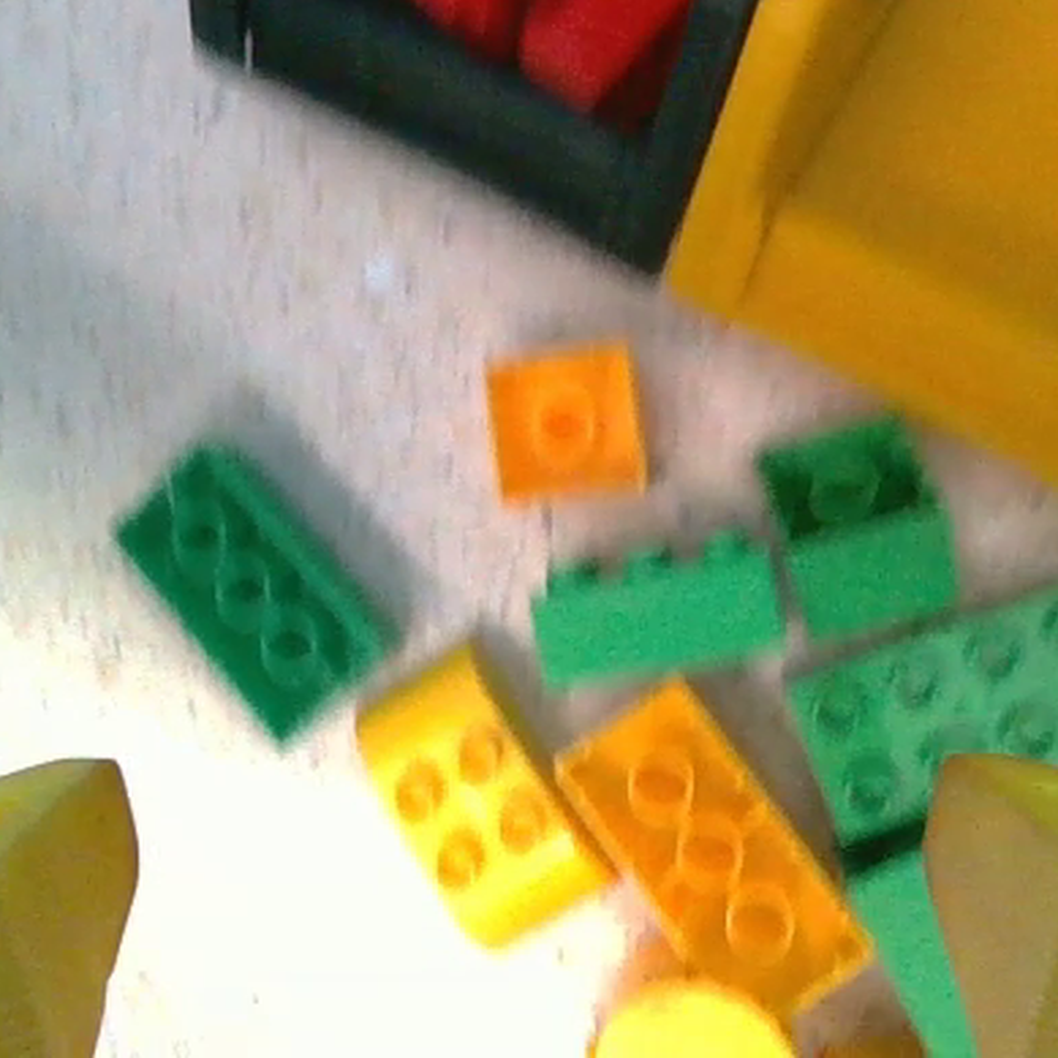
Q1. Would a person facing the camera need to reach to their left to get the yellow bin at (1053,107)?
A1. Yes.

Q2. Turned upside down by a half turn, would the image show the green brick at (257,588) in its left half?
A2. No.

Q3. Compared with the yellow brick at (482,800), which side edge of the frame is the green brick at (257,588) closer to, right or left?
A3. Left.

Q4. Sliding the yellow bin at (1053,107) straight sideways out of the frame, which way is the longer trip, right or left?
A4. Left.

Q5. Sliding a ruler held flat across the picture from its top edge downward, which of the green brick at (257,588) or the yellow brick at (482,800) does the ruler reach first?
A5. The green brick.

